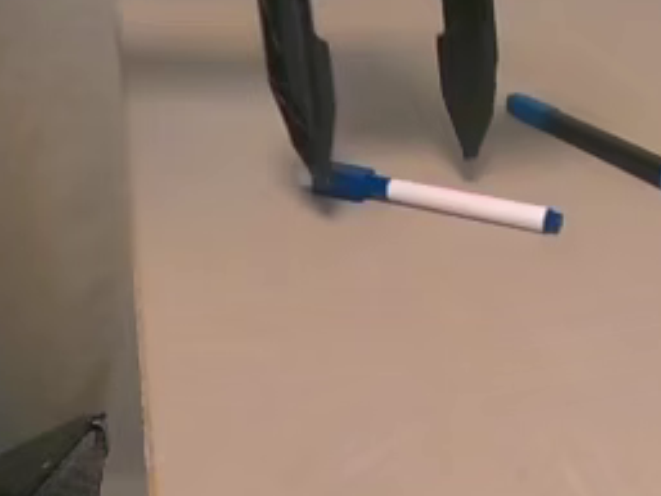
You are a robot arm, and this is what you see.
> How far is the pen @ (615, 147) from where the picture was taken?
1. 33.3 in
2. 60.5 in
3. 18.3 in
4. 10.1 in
3
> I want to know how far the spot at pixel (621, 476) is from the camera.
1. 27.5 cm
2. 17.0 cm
1
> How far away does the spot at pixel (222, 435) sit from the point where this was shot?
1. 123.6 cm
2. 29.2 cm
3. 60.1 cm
2
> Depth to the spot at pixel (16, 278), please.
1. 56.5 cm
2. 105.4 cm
2
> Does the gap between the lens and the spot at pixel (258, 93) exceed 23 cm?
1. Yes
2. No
1
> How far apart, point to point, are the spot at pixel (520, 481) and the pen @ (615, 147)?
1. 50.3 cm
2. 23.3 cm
2
